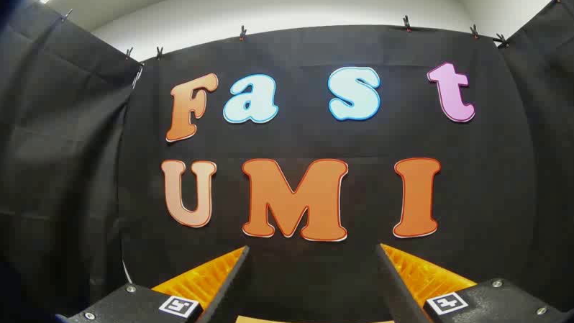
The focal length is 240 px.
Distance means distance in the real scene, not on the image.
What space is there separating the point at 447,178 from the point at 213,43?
128.4 cm

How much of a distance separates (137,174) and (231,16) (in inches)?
54.73

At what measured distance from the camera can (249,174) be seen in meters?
0.864

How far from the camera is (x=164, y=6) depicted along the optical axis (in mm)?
1643

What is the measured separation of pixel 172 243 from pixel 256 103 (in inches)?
32.03

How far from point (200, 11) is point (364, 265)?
88.10 inches

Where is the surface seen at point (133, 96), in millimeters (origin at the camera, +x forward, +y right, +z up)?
(1151, -939, 422)

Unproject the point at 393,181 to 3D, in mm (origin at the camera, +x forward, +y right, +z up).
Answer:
(715, 347, -79)

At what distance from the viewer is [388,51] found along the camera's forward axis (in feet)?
2.495

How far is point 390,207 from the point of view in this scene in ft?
2.323

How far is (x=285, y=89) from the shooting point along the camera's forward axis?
34.51 inches

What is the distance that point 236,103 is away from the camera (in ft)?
3.066

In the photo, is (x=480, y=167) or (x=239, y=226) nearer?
(x=480, y=167)

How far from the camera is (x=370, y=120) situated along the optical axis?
29.93 inches

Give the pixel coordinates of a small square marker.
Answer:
(181, 305)

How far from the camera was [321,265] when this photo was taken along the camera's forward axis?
2.449 feet

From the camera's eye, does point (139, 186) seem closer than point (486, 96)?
No
